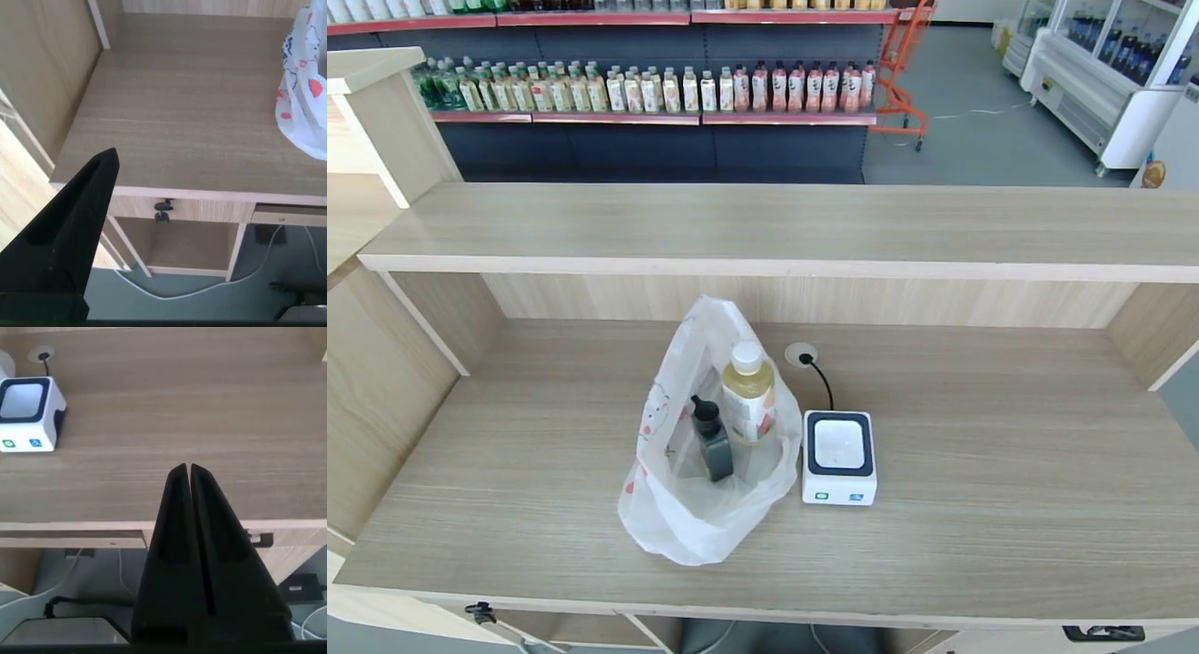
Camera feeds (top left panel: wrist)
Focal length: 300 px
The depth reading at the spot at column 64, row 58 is 53.0 centimeters.
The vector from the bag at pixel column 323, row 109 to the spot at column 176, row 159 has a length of 22.8 centimeters.
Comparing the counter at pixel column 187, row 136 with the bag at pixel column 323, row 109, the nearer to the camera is the bag.
